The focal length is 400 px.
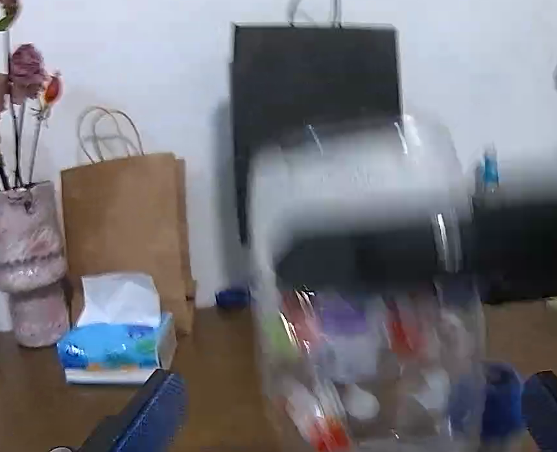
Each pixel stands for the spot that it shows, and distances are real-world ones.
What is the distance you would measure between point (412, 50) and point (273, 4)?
0.29 metres

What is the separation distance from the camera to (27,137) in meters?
0.56

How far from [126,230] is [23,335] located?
23.9 centimetres

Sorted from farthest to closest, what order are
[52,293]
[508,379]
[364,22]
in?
[364,22] → [52,293] → [508,379]

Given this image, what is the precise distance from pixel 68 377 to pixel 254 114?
425mm

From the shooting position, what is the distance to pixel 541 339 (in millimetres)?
449

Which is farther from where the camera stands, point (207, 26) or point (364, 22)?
point (364, 22)

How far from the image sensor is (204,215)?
66.7 cm

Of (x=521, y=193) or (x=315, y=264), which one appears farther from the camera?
(x=315, y=264)

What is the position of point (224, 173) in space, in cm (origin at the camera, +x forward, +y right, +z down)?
(66.4, -9.1, -8.8)

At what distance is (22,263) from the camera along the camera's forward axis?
0.49 meters

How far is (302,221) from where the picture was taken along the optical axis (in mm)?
96

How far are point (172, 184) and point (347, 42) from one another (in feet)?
1.09

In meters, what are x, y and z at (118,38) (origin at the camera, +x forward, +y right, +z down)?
(0.581, -0.280, -0.313)

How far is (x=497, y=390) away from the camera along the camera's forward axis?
0.21 metres

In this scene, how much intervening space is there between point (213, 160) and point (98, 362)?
0.37 meters

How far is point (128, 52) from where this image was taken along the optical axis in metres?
0.59

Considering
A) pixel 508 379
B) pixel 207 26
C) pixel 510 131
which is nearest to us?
pixel 508 379

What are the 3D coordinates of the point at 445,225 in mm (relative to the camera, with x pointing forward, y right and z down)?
(77, 34, -1)

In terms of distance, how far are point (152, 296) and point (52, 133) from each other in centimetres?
34.4

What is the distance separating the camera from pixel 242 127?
551mm

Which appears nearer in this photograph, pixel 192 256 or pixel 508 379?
pixel 508 379

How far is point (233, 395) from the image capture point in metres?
0.41
